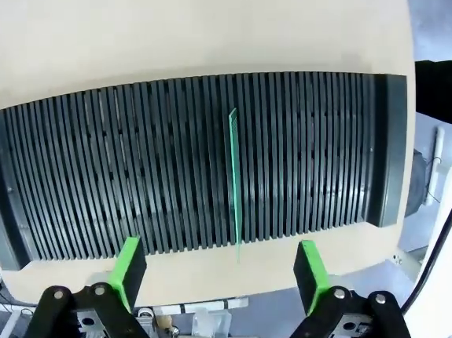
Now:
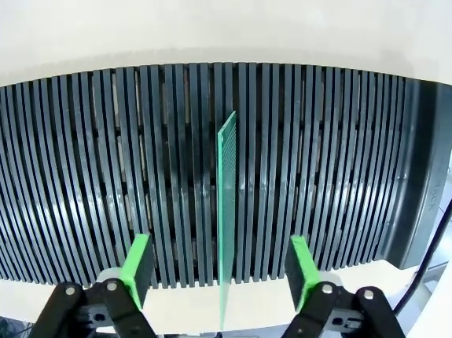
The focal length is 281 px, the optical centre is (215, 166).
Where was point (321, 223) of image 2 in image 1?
[306, 190]
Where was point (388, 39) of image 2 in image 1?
[347, 46]
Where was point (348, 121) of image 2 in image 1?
[318, 110]
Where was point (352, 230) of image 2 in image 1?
[333, 196]
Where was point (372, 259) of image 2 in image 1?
[355, 221]
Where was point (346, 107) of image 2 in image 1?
[316, 100]
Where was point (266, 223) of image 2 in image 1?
[264, 192]
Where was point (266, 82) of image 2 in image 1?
[256, 86]
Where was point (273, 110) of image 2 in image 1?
[262, 106]
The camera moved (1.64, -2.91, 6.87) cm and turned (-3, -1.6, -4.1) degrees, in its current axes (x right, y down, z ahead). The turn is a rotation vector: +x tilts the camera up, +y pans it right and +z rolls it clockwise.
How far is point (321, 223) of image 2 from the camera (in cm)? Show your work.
In image 1: (306, 190)
Lens distortion: too large to triangulate
Estimated depth ≈ 21.9 cm
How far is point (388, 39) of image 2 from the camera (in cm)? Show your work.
In image 1: (347, 46)
Lens distortion: too large to triangulate
Estimated depth ≈ 19.6 cm
